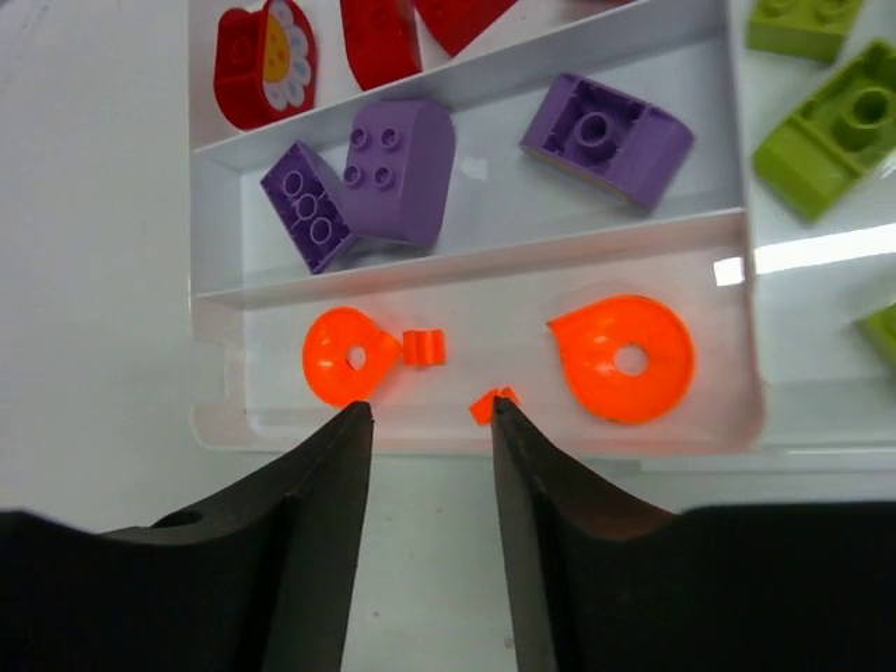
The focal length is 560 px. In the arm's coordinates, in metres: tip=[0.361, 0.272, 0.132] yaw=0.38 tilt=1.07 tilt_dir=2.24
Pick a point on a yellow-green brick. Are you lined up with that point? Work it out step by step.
Yellow-green brick: at (807, 28)
Going straight down, the gripper lands at: (547, 409)
Error right in the picture ≈ 0.102 m
Error up in the picture ≈ 0.124 m
Picture right, in the arm's axes = (cos(yaw), sin(yaw)) = (cos(0.38), sin(0.38)) = (0.929, 0.371)
Picture up, in the arm's axes = (-sin(yaw), cos(yaw)) = (-0.371, 0.929)
Move = error right · picture right + error up · picture up = 0.102 · (0.929, 0.371) + 0.124 · (-0.371, 0.929) = (0.049, 0.153) m
Target = tip + move = (0.361, 0.272) + (0.049, 0.153) = (0.410, 0.425) m
Length of the move = √(0.049² + 0.153²) = 0.161 m
Lined up (within 0.02 m)? 0.161 ≥ 0.02, so no
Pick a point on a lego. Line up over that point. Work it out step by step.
Lego: at (598, 133)
Going straight down, the gripper lands at: (547, 409)
Error right in the picture ≈ 0.032 m
Error up in the picture ≈ 0.106 m
Picture right, in the arm's axes = (cos(yaw), sin(yaw)) = (cos(0.38), sin(0.38)) = (0.929, 0.371)
Picture up, in the arm's axes = (-sin(yaw), cos(yaw)) = (-0.371, 0.929)
Move = error right · picture right + error up · picture up = 0.032 · (0.929, 0.371) + 0.106 · (-0.371, 0.929) = (-0.010, 0.110) m
Target = tip + move = (0.361, 0.272) + (-0.010, 0.110) = (0.351, 0.382) m
Length of the move = √((-0.010)² + 0.110²) = 0.110 m
Already lined up (within 0.02 m)? 0.110 ≥ 0.02, so no
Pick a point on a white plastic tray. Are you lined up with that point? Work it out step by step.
White plastic tray: at (674, 52)
Going straight down, the gripper lands at: (547, 409)
Error right in the picture ≈ 0.060 m
Error up in the picture ≈ 0.139 m
Picture right, in the arm's axes = (cos(yaw), sin(yaw)) = (cos(0.38), sin(0.38)) = (0.929, 0.371)
Picture up, in the arm's axes = (-sin(yaw), cos(yaw)) = (-0.371, 0.929)
Move = error right · picture right + error up · picture up = 0.060 · (0.929, 0.371) + 0.139 · (-0.371, 0.929) = (0.004, 0.151) m
Target = tip + move = (0.361, 0.272) + (0.004, 0.151) = (0.365, 0.423) m
Length of the move = √(0.004² + 0.151²) = 0.151 m
Lined up (within 0.02 m)? 0.151 ≥ 0.02, so no
